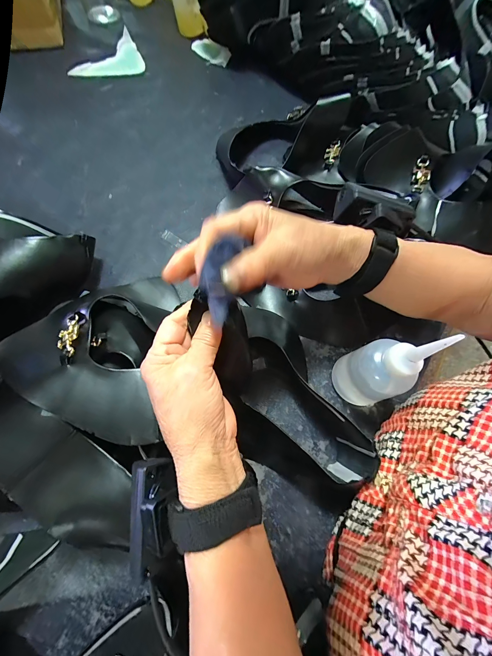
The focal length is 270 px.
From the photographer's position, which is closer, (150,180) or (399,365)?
(399,365)

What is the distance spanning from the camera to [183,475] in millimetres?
168

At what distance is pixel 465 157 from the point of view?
1.195 feet

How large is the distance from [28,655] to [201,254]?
1.333ft

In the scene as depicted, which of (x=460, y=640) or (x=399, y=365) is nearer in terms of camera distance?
(x=460, y=640)

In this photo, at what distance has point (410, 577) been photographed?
15.4cm

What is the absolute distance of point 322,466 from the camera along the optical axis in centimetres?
31.3

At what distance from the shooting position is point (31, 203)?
43.2 centimetres

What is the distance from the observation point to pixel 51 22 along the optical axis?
53.5cm

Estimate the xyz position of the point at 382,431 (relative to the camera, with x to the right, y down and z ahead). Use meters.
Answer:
(0.144, 0.109, 0.283)

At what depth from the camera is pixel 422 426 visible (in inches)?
9.39

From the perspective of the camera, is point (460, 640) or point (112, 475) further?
point (112, 475)

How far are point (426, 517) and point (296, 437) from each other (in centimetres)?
15.9

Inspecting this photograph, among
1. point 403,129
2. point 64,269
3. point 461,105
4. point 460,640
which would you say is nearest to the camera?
point 460,640

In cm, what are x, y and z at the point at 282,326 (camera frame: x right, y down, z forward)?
(5.0, -0.2, 36.1)

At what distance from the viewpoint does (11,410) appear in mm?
244

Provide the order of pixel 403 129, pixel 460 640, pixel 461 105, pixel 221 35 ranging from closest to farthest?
1. pixel 460 640
2. pixel 403 129
3. pixel 461 105
4. pixel 221 35

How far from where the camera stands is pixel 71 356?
266 millimetres

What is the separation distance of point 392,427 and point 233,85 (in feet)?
1.996

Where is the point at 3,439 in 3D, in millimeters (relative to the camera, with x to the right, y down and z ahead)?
(-217, 100, 239)

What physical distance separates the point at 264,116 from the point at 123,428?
0.552 metres

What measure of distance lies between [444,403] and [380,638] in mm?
169

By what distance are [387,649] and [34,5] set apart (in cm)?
97.6
